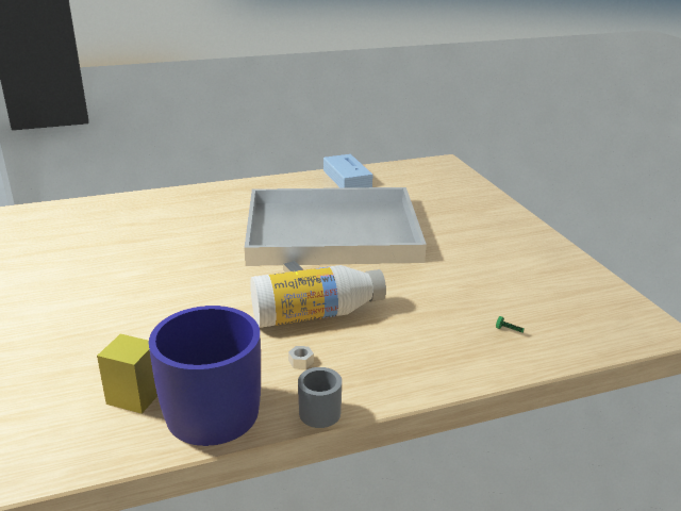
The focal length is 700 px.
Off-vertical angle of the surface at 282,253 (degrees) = 0
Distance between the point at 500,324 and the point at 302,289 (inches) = 7.4
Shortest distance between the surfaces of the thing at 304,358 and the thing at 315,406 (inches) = 1.6
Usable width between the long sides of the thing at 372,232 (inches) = 5.8
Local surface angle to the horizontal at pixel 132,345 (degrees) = 0
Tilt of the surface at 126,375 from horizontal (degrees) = 90
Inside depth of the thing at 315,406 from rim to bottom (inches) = 1.1
